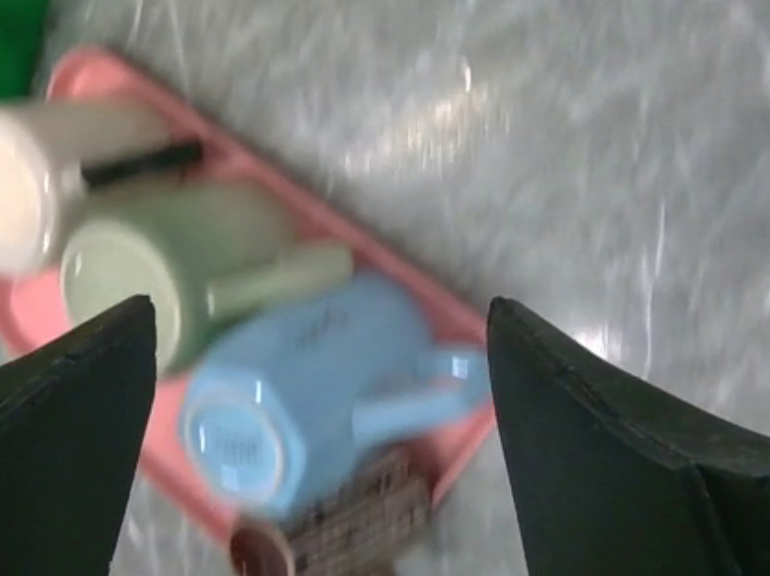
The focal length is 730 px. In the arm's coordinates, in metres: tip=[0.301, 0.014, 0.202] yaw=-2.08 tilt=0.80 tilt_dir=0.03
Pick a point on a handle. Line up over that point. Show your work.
Handle: at (314, 266)
Where the gripper would land: (550, 185)
Gap right in the image ≈ -0.091 m
Gap up in the image ≈ -0.037 m
Image right, in the arm's axes = (cos(yaw), sin(yaw)) = (cos(-2.08), sin(-2.08)) = (-0.487, -0.873)
Image up, in the arm's axes = (-sin(yaw), cos(yaw)) = (0.873, -0.487)
Move = gap right × image right + gap up × image up = -0.091 × (-0.487, -0.873) + (-0.037) × (0.873, -0.487) = (0.012, 0.097) m
New position = tip + move = (0.301, 0.014) + (0.012, 0.097) = (0.313, 0.111) m
Distance to move = √(0.012² + 0.097²) = 0.098 m
Already lined up (within 0.02 m)? 0.098 ≥ 0.02, so no
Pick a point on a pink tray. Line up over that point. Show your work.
Pink tray: at (26, 307)
Where the gripper would land: (550, 185)
Gap right in the image ≈ -0.338 m
Gap up in the image ≈ -0.105 m
Image right, in the arm's axes = (cos(yaw), sin(yaw)) = (cos(-2.08), sin(-2.08)) = (-0.487, -0.873)
Image up, in the arm's axes = (-sin(yaw), cos(yaw)) = (0.873, -0.487)
Move = gap right × image right + gap up × image up = -0.338 × (-0.487, -0.873) + (-0.105) × (0.873, -0.487) = (0.073, 0.346) m
New position = tip + move = (0.301, 0.014) + (0.073, 0.346) = (0.374, 0.360) m
Distance to move = √(0.073² + 0.346²) = 0.354 m
Already lined up (within 0.02 m)? 0.354 ≥ 0.02, so no
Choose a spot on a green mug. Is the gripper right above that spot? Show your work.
Green mug: at (211, 248)
Where the gripper would land: (550, 185)
Gap right in the image ≈ -0.130 m
Gap up in the image ≈ -0.028 m
Image right, in the arm's axes = (cos(yaw), sin(yaw)) = (cos(-2.08), sin(-2.08)) = (-0.487, -0.873)
Image up, in the arm's axes = (-sin(yaw), cos(yaw)) = (0.873, -0.487)
Move = gap right × image right + gap up × image up = -0.130 × (-0.487, -0.873) + (-0.028) × (0.873, -0.487) = (0.039, 0.127) m
New position = tip + move = (0.301, 0.014) + (0.039, 0.127) = (0.340, 0.141) m
Distance to move = √(0.039² + 0.127²) = 0.133 m
Lined up (within 0.02 m)? 0.133 ≥ 0.02, so no
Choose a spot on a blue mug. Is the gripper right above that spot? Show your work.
Blue mug: at (338, 375)
Where the gripper would land: (550, 185)
Gap right in the image ≈ -0.058 m
Gap up in the image ≈ -0.068 m
Image right, in the arm's axes = (cos(yaw), sin(yaw)) = (cos(-2.08), sin(-2.08)) = (-0.487, -0.873)
Image up, in the arm's axes = (-sin(yaw), cos(yaw)) = (0.873, -0.487)
Move = gap right × image right + gap up × image up = -0.058 × (-0.487, -0.873) + (-0.068) × (0.873, -0.487) = (-0.031, 0.084) m
New position = tip + move = (0.301, 0.014) + (-0.031, 0.084) = (0.270, 0.098) m
Distance to move = √((-0.031)² + 0.084²) = 0.090 m
Lined up (within 0.02 m)? 0.090 ≥ 0.02, so no
